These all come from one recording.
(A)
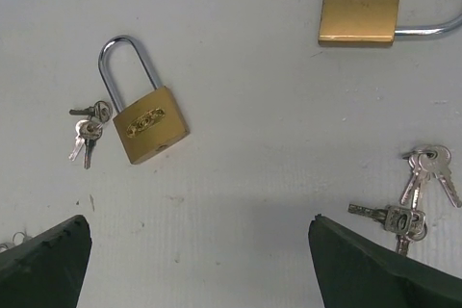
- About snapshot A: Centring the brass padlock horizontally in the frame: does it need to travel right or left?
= right
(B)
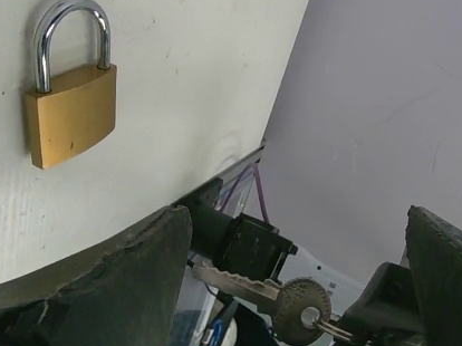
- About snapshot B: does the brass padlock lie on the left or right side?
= left
